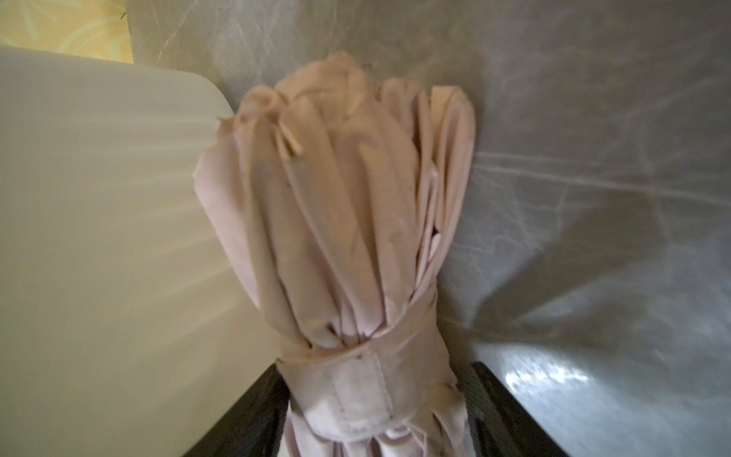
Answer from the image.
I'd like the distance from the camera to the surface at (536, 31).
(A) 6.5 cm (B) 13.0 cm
A
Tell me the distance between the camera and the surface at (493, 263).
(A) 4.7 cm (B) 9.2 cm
B
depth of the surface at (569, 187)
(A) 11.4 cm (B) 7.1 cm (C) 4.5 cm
B
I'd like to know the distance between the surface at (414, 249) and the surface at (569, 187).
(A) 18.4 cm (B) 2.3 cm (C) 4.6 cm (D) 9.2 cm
C
